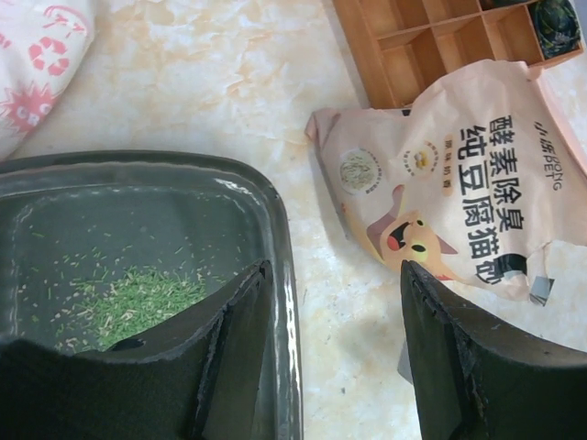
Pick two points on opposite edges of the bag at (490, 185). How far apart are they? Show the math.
Physical size: about 22.5 cm
Opposite edges: (354, 236), (582, 151)
Size in pixels = sqrt((582 - 354)^2 + (236 - 151)^2) = 243 px
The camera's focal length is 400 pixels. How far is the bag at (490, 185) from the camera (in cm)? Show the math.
Distance = focal length * physical size / size in pixels = 400 * 22.5 / 243 = 37.0 cm
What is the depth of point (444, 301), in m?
0.103
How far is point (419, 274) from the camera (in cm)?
12.7
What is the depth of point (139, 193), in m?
0.385
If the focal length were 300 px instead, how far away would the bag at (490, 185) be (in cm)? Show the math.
Distance = focal length * physical size / size in pixels = 300 * 22.5 / 243 = 27.8 cm
